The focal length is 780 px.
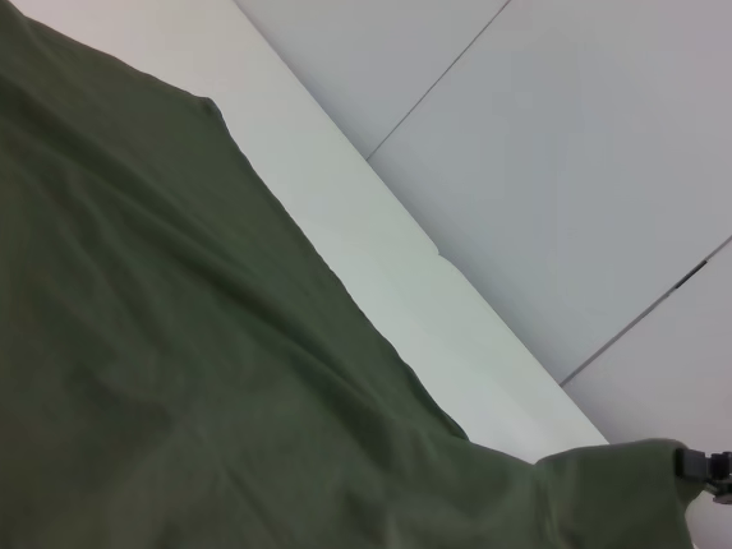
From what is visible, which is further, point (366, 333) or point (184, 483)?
point (366, 333)

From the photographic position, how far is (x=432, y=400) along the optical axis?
1.778ft

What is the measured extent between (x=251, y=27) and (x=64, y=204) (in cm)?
77.6

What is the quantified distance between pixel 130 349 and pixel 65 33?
33.2cm

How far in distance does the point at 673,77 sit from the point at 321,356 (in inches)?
23.75

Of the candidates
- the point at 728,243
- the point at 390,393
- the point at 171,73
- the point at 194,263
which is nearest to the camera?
the point at 194,263

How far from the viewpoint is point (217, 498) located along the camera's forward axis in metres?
0.31

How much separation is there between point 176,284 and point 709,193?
0.64 meters

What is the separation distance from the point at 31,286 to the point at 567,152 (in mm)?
714

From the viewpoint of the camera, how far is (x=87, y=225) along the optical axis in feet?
1.29

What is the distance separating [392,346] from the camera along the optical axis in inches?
22.23

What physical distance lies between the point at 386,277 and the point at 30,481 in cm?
47.2

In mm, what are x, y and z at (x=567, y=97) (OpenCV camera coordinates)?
(236, -207, 918)

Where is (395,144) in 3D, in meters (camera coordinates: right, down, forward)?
(0.039, -0.171, 1.027)

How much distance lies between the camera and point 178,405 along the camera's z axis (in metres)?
0.33

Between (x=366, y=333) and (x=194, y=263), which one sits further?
(x=366, y=333)

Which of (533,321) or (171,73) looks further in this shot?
(533,321)

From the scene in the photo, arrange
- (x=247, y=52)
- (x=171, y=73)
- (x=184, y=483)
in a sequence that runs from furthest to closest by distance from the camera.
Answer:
(x=247, y=52) > (x=171, y=73) > (x=184, y=483)

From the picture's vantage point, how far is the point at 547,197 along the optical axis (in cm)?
92.6

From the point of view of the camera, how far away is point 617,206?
88.7 cm

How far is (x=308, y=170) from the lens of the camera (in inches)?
30.66

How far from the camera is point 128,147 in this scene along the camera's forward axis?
49.0 cm

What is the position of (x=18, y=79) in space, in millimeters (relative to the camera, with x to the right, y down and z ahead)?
(-196, -110, 443)
